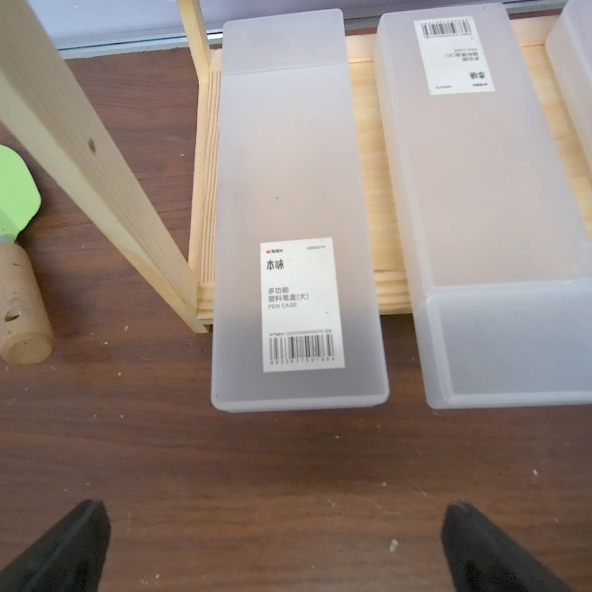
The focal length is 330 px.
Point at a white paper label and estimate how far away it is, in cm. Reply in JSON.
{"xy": [301, 334], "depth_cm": 13.5}
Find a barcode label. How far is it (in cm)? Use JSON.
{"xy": [433, 27], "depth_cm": 18.7}
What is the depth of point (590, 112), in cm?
18.0
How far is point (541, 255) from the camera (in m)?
0.144
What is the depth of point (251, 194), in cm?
16.2
